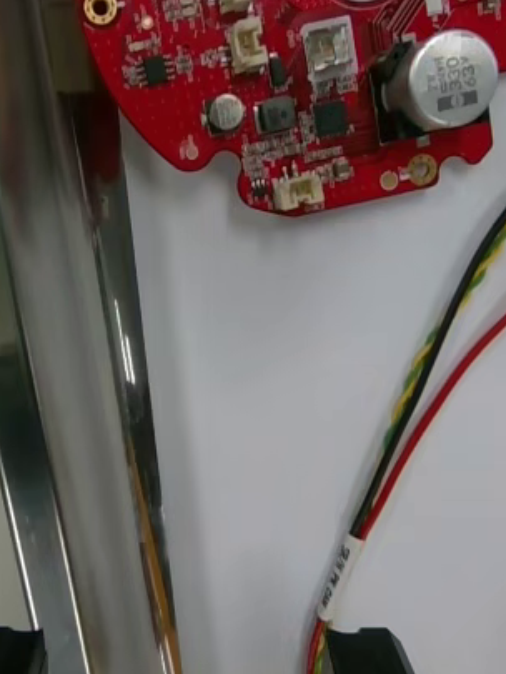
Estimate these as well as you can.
Which one is more distant from the lens: pixel (x=202, y=553) or the tray at pixel (x=2, y=298)?
=> pixel (x=202, y=553)
Which is farther out, pixel (x=282, y=496) or pixel (x=60, y=348)?
=> pixel (x=282, y=496)
As seen in the photo, which lies farther from the camera: pixel (x=100, y=606) or pixel (x=485, y=57)?
=> pixel (x=100, y=606)
